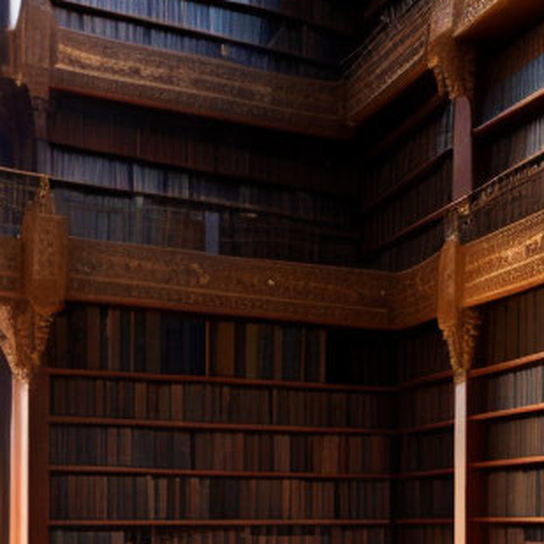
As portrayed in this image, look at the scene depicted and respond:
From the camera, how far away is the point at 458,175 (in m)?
6.99

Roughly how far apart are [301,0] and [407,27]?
4.00 feet

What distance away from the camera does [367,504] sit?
24.4ft

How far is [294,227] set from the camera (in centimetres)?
766

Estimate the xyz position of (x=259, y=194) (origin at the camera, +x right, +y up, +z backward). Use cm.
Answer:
(-9, 56, -818)

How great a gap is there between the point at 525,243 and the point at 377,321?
168 centimetres

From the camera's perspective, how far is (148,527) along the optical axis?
6.88 m

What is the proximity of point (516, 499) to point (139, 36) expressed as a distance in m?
4.05

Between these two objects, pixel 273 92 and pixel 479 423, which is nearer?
pixel 479 423

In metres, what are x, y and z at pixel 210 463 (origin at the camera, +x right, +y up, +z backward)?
(-0.39, -1.23, -7.07)

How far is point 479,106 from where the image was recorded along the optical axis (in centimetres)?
704

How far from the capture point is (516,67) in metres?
6.80

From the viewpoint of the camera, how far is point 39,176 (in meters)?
6.99

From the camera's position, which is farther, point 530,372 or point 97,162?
point 97,162

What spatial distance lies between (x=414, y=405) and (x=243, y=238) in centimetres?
161

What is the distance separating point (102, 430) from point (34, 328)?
30.6 inches

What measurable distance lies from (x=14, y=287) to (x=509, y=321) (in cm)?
293

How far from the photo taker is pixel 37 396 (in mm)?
6691

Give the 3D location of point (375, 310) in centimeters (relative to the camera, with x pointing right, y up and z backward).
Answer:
(71, -27, -754)

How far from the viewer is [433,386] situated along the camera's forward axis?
7229 mm

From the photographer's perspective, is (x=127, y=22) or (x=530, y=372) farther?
(x=127, y=22)
